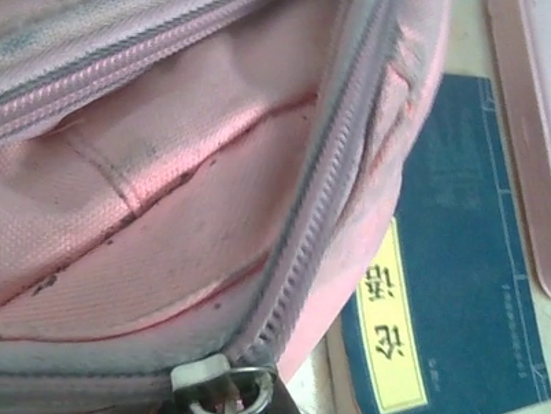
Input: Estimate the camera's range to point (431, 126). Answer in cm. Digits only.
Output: 30.5
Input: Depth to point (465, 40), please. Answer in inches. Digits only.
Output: 13.5
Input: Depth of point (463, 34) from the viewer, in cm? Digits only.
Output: 34.4
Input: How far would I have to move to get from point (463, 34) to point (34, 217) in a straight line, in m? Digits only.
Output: 0.288
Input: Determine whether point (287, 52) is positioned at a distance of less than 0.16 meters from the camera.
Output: no
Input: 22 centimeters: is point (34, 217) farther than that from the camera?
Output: no
